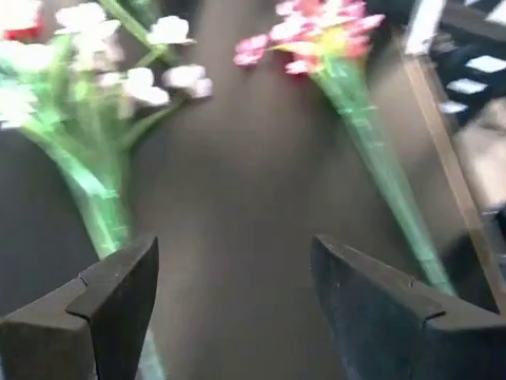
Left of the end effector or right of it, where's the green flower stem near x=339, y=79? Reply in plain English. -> It's right for the green flower stem near x=339, y=79.
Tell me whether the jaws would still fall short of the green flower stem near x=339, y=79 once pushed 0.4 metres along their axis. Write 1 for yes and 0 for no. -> 0
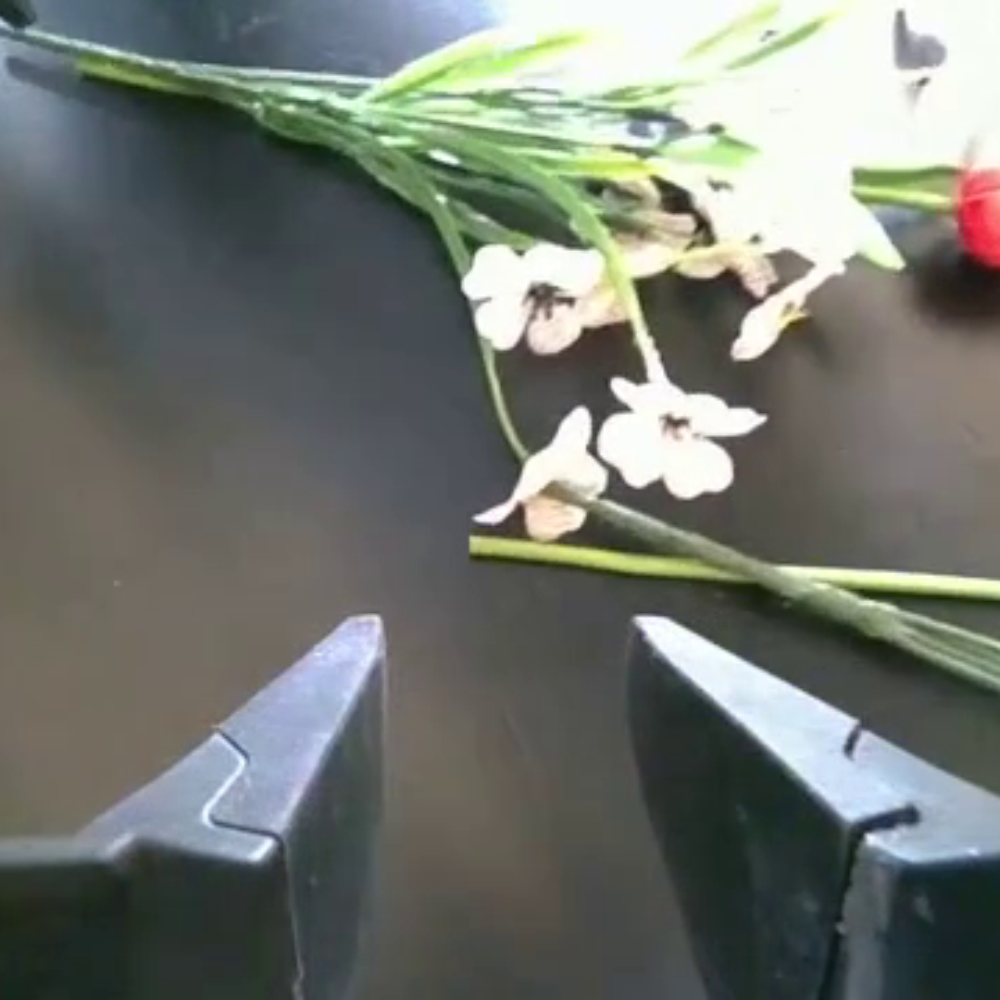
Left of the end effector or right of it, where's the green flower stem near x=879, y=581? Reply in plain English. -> It's right for the green flower stem near x=879, y=581.
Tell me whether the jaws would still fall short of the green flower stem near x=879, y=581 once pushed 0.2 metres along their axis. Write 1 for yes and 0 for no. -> 0
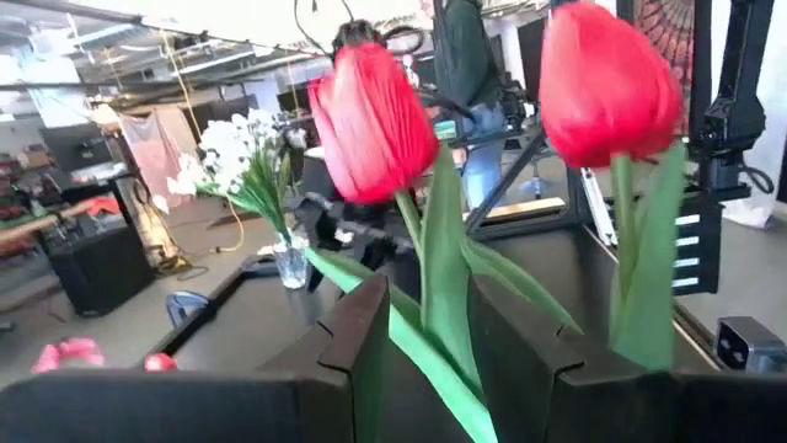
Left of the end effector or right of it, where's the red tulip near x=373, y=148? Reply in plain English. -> It's left for the red tulip near x=373, y=148.
